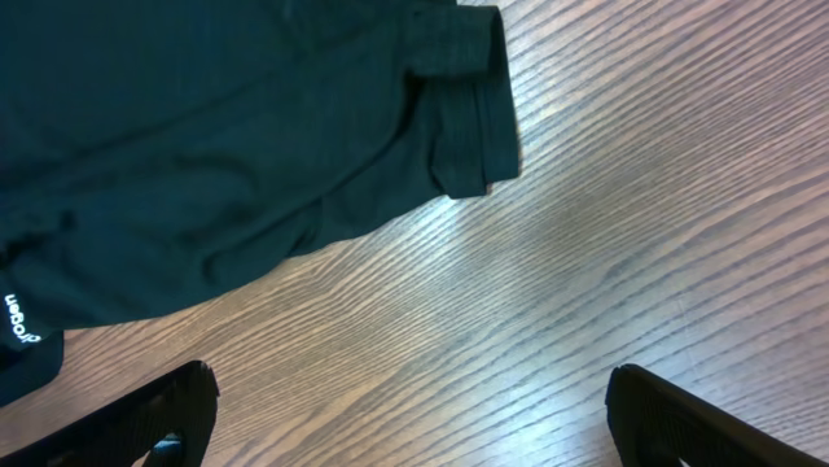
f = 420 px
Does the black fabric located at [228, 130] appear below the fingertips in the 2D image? No.
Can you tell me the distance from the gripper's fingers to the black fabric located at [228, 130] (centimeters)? 26.2 cm.
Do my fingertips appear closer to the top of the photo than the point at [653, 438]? Yes.
